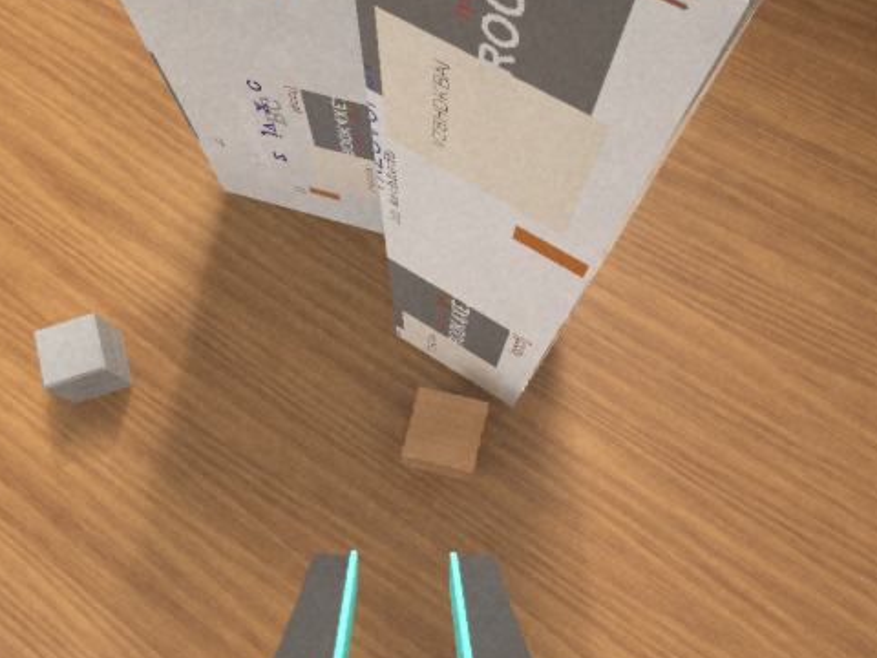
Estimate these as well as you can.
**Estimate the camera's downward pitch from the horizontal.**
70 deg.

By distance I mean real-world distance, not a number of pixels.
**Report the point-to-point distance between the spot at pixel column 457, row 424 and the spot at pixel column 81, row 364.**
17.4 centimeters.

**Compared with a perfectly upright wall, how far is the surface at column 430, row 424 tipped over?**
90 deg.

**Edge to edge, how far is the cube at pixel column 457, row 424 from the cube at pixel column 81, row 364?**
14.1 centimeters.

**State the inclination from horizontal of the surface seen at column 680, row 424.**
0 deg.

